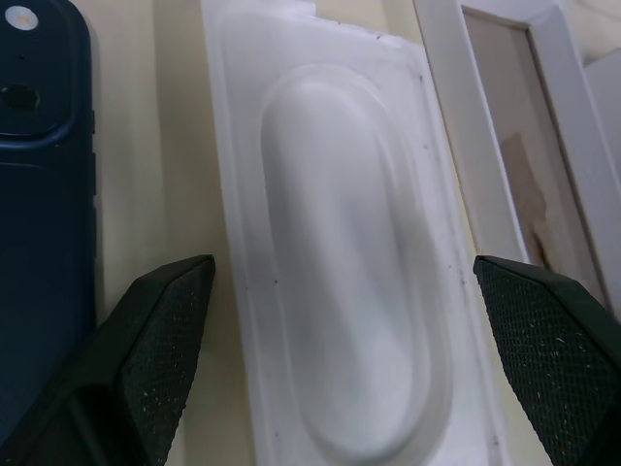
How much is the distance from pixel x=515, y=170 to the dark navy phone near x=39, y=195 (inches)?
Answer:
~7.3 inches
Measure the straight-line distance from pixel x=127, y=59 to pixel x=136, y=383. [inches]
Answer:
~3.5 inches
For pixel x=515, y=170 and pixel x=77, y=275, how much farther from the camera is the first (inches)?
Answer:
~3.9 inches
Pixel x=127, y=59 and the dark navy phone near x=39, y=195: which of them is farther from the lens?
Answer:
pixel x=127, y=59
